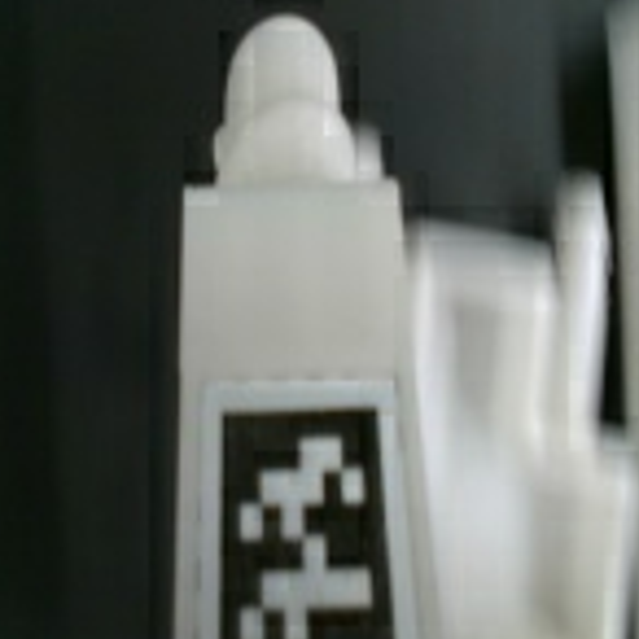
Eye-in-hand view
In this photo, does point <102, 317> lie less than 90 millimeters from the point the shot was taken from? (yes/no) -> No.
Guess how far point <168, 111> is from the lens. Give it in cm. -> Approximately 21.3 centimeters.
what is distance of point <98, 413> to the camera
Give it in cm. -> Approximately 20.8 centimeters.
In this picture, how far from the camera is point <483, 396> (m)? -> Approximately 0.227 meters.
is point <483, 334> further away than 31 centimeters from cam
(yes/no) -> No.
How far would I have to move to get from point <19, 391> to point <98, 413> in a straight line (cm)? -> Approximately 2.4 centimeters.
